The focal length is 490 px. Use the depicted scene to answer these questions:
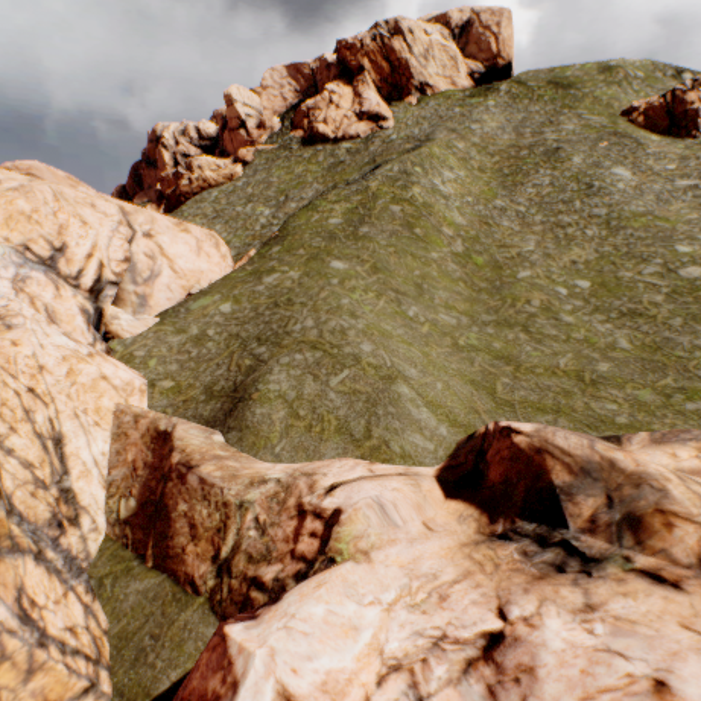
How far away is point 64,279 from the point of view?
23322mm

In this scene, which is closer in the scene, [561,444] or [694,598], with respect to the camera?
[694,598]

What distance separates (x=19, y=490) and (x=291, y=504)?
23.9ft

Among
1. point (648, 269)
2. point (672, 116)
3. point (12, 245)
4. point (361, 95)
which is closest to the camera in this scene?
point (12, 245)

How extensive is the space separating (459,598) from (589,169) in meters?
43.5

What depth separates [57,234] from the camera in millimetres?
23267

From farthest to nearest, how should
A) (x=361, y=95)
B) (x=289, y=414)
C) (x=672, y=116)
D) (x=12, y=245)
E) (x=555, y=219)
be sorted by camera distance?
(x=361, y=95) → (x=672, y=116) → (x=555, y=219) → (x=12, y=245) → (x=289, y=414)

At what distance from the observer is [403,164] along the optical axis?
42.5 metres

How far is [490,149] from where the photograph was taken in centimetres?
5355

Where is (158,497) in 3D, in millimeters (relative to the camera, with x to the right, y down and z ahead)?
(-6464, 5026, 16055)

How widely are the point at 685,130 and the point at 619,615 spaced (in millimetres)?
55677

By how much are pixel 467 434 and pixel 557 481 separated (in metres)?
5.76

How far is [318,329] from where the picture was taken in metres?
22.8

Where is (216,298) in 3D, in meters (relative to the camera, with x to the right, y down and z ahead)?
(-7.58, -2.79, 28.15)

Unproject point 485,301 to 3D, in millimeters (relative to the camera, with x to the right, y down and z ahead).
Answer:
(7814, -2671, 28417)

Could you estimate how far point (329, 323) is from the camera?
23.1 meters

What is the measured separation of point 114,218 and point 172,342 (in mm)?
8146

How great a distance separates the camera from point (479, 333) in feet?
83.1

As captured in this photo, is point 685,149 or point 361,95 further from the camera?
point 361,95

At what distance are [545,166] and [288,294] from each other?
3210cm

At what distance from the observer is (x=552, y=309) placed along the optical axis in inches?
1074

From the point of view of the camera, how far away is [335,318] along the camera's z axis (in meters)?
23.4

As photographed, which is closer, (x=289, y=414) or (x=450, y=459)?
(x=450, y=459)
